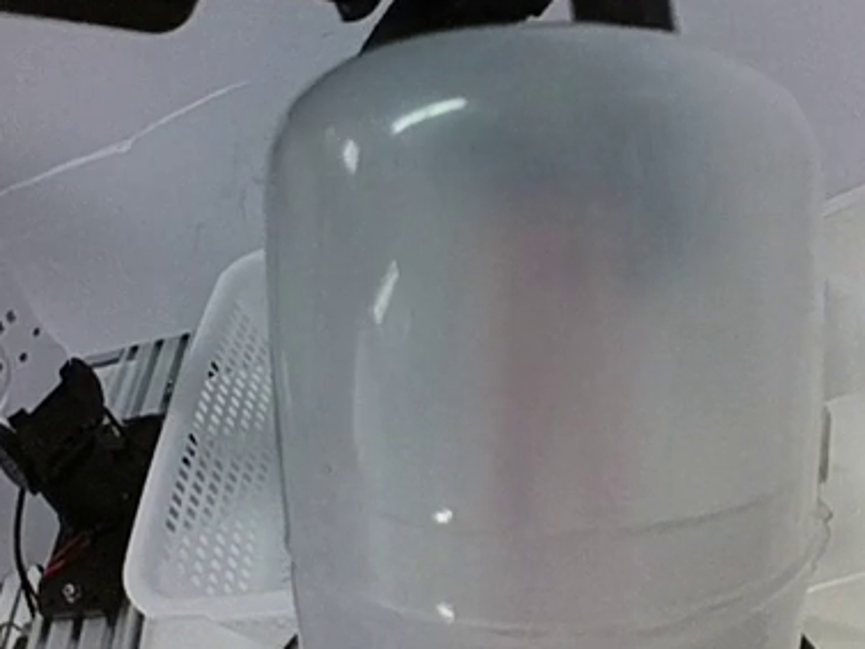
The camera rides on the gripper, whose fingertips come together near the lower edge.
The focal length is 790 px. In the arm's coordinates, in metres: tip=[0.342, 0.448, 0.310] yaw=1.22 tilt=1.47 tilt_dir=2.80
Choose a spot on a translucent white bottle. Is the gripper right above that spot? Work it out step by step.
Translucent white bottle: at (544, 232)
Where the gripper would land: (546, 647)
Gap right in the picture ≈ 0.009 m
Gap up in the picture ≈ -0.010 m (as if seen from straight overhead; perspective puts the point's pixel above the landing spot)
Picture right, in the arm's axes = (cos(yaw), sin(yaw)) = (cos(1.22), sin(1.22)) = (0.344, 0.939)
Picture up, in the arm's axes = (-sin(yaw), cos(yaw)) = (-0.939, 0.344)
Move = gap right · picture right + gap up · picture up = 0.009 · (0.344, 0.939) + (-0.010) · (-0.939, 0.344) = (0.012, 0.005) m
New position = tip + move = (0.342, 0.448) + (0.012, 0.005) = (0.354, 0.453) m
Length of the move = √(0.012² + 0.005²) = 0.013 m
Lined up (within 0.02 m)? 0.013 < 0.02, so yes
